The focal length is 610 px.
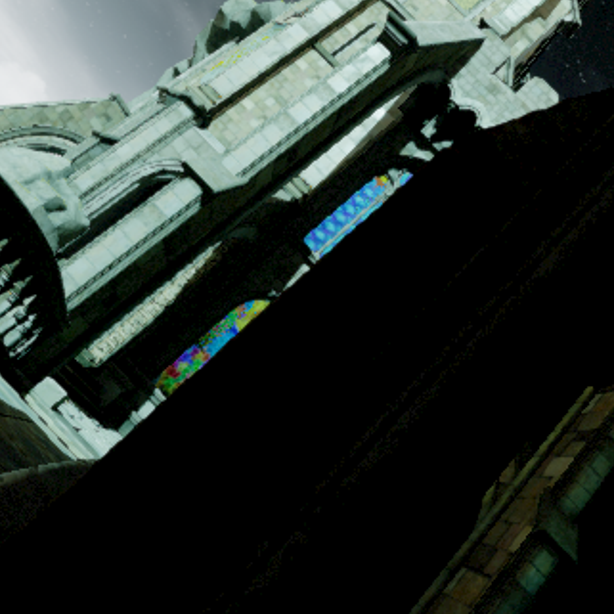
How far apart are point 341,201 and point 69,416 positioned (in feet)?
36.1

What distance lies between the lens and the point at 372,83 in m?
14.8

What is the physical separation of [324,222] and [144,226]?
29.1 ft

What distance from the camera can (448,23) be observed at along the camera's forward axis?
18089 mm

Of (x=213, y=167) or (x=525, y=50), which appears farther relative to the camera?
(x=525, y=50)

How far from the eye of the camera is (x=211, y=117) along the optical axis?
64.2 ft

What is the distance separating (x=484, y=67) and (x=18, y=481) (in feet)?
66.2

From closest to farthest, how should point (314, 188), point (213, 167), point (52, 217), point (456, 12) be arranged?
1. point (213, 167)
2. point (52, 217)
3. point (314, 188)
4. point (456, 12)

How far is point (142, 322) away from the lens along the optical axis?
17223mm

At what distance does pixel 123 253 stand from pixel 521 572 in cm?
971

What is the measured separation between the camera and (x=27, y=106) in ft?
78.4

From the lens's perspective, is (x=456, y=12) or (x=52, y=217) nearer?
(x=52, y=217)

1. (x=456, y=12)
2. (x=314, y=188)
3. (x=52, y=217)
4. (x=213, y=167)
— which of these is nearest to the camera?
(x=213, y=167)

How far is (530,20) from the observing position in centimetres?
2348

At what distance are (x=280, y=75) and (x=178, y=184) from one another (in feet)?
32.2

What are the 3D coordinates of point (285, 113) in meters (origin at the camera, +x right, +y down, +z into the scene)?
(-0.45, -4.43, 13.73)

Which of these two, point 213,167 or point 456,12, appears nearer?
point 213,167

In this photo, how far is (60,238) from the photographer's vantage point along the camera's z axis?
1761 cm

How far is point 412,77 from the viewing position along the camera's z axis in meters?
16.7

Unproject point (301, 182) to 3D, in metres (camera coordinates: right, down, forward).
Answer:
(-0.14, -3.97, 19.06)

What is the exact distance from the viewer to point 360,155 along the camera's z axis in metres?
20.0

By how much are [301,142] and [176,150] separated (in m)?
6.06

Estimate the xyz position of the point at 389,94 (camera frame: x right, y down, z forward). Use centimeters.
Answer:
(227, -585, 1635)
